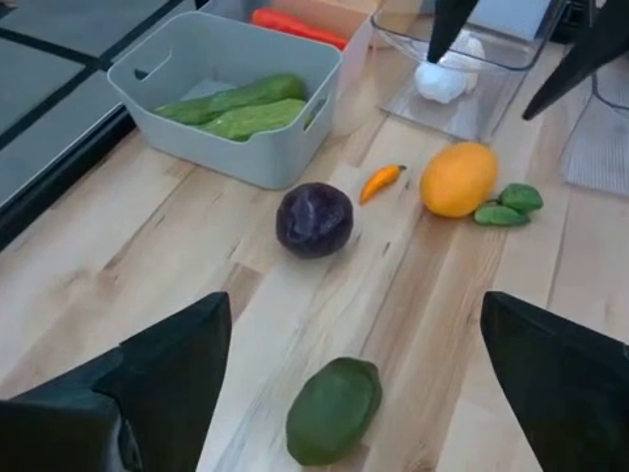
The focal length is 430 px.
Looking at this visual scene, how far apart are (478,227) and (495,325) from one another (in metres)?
0.309

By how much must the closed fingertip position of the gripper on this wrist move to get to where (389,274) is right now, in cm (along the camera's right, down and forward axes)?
(5.3, 1.3, 25.2)

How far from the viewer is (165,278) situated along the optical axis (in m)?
0.362

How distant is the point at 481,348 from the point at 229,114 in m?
0.307

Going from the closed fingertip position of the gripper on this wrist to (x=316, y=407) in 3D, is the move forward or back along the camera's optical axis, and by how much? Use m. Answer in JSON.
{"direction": "forward", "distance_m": 0.152}

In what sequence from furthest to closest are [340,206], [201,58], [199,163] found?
[201,58] → [199,163] → [340,206]

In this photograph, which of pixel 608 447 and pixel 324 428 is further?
pixel 324 428

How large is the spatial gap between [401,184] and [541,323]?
1.125 ft

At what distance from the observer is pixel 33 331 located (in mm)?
337

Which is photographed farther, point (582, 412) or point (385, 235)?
point (385, 235)

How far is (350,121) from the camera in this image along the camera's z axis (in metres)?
0.473

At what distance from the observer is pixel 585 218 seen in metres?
0.390

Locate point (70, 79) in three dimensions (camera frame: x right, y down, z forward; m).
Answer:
(-1.111, -0.712, 1.928)

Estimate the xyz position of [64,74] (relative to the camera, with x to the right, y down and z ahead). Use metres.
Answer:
(-1.151, -0.746, 1.955)

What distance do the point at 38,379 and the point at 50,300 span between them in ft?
0.217

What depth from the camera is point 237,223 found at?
1.294 ft

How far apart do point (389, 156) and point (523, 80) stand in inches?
8.37

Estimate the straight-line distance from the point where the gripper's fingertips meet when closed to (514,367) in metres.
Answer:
0.038

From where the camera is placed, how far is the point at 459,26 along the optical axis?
0.906 feet

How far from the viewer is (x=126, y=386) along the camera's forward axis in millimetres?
61

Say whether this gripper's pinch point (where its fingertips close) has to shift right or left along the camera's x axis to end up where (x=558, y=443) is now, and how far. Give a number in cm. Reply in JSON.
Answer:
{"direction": "right", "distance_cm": 3.4}

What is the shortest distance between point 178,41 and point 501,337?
0.474m

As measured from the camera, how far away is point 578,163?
16.87 inches

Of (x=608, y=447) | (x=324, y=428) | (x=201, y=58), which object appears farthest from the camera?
(x=201, y=58)

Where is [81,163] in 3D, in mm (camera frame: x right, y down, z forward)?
(-234, -73, 428)

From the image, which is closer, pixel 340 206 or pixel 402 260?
pixel 340 206

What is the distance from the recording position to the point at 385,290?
1.157ft
